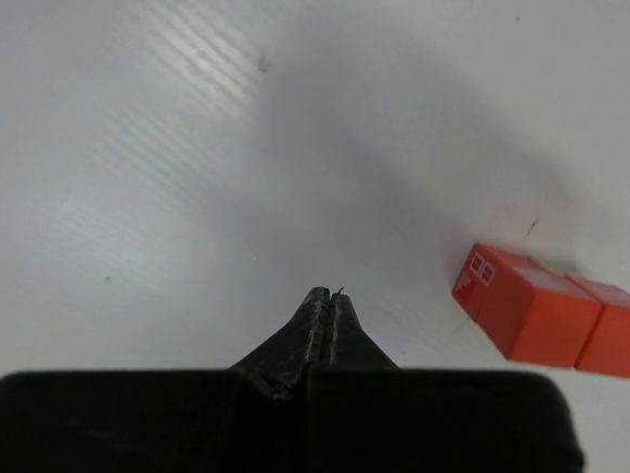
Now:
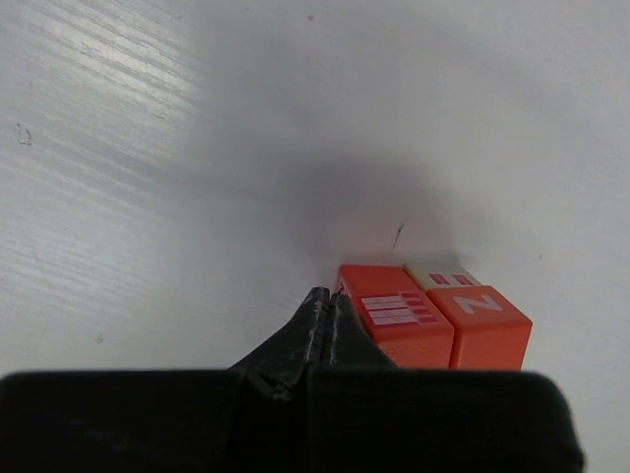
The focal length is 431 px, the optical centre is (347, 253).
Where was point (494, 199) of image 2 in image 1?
[622, 215]
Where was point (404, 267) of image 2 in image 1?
[529, 259]
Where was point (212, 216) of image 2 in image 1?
[384, 171]
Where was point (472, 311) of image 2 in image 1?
[612, 296]
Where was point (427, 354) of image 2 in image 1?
[573, 321]
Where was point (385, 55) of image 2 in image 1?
[566, 63]
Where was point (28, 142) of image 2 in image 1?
[264, 71]
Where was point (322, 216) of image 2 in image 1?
[473, 194]
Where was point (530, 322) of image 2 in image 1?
out of view
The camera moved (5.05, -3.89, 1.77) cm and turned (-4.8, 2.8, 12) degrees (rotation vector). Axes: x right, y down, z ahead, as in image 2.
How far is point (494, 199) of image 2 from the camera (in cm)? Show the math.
In image 1: (622, 215)
Lens distortion: small
Without the rotation = (622, 215) rotated by (4.8, -2.8, -12) degrees = (580, 126)
Shift in x = 580 - 494 = 86 px
Pixels from centre = 580 - 347 = 233 px
Depth = (focal length × move right - pixels from centre × move ahead) / shift = (431 × 5.05 - 233 × 1.77) / 86 = (2176.55 - 412.41) / 86 = 1764.14 / 86 = 20.5 cm
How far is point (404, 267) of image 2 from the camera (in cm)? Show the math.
In image 1: (529, 259)
Lens distortion: small
Without the rotation = (529, 259) rotated by (4.8, -2.8, -12) degrees = (499, 188)
Shift in x = 499 - 404 = 95 px
Pixels from centre = 499 - 347 = 152 px
Depth = (focal length × move right - pixels from centre × move ahead) / shift = (431 × 5.05 - 152 × 1.77) / 95 = (2176.55 - 269.04) / 95 = 1907.51 / 95 = 20.1 cm
